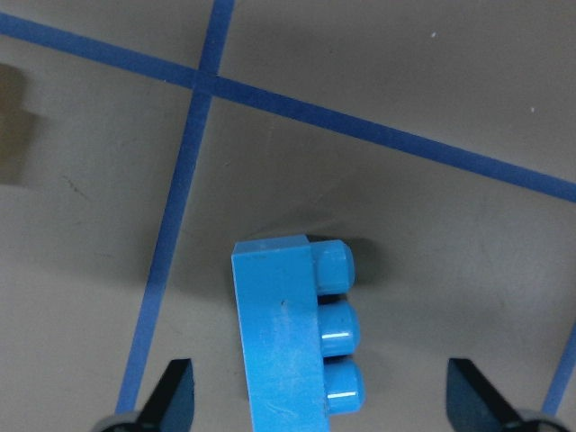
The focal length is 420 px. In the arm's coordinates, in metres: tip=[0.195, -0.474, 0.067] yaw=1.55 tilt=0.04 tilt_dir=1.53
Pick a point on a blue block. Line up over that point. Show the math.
Blue block: pixel (288, 342)
Going straight down, the gripper lands at: (314, 330)
Error right in the image ≈ -0.012 m
Error up in the image ≈ -0.005 m
Image right, in the arm's axes = (cos(yaw), sin(yaw)) = (cos(1.55), sin(1.55)) = (0.021, 1.000)
Image up, in the arm's axes = (-sin(yaw), cos(yaw)) = (-1.000, 0.021)
Move = error right * image right + error up * image up = -0.012 * (0.021, 1.000) + (-0.005) * (-1.000, 0.021) = (0.005, -0.012) m
Target = tip + move = (0.195, -0.474) + (0.005, -0.012) = (0.200, -0.486) m
Distance to move = sqrt(0.005^2 + (-0.012)^2) = 0.013 m
Lined up already (within 0.02 m)? 0.013 < 0.02, so yes
